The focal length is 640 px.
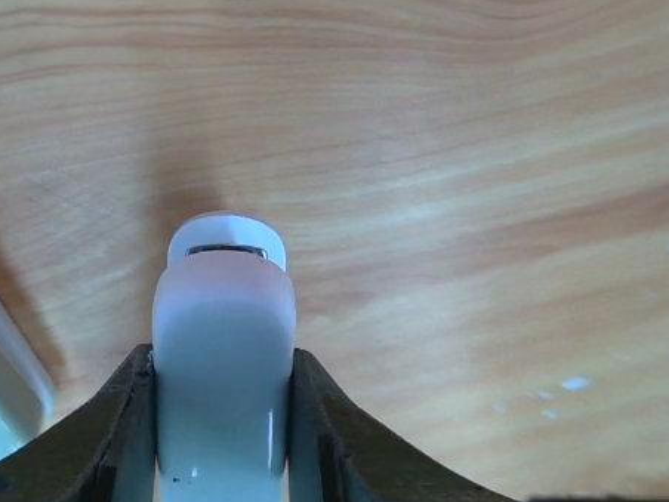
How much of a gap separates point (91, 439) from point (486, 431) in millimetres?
170

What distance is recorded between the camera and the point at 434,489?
7.5 cm

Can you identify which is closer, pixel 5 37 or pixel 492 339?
pixel 5 37

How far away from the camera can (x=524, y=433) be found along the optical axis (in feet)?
0.756

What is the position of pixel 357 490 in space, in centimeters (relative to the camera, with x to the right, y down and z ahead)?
(0.3, 2.8, 7.3)

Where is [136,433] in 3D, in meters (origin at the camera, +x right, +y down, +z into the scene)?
(-0.031, 0.028, 0.095)

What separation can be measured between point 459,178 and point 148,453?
0.436 feet

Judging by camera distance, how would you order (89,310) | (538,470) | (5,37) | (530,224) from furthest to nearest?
1. (538,470)
2. (530,224)
3. (89,310)
4. (5,37)

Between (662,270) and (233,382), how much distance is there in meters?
0.165

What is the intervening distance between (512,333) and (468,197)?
4.9 cm

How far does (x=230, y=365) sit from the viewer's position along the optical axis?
0.119 m

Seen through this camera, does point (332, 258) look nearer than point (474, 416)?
Yes

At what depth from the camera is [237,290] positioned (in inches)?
4.63

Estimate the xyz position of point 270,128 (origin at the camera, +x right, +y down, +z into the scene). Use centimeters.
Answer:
(-2.0, -3.6, 19.1)

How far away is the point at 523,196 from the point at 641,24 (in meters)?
0.059

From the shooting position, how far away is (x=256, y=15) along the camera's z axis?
18.3 cm

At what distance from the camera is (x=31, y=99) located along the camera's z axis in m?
0.174

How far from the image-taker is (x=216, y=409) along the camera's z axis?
0.121m

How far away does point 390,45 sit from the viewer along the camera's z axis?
0.193m

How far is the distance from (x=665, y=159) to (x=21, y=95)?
7.74 inches

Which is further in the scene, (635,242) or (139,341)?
(635,242)

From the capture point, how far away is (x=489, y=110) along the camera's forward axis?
0.667 ft

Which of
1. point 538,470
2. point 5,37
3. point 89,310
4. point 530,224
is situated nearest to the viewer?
point 5,37
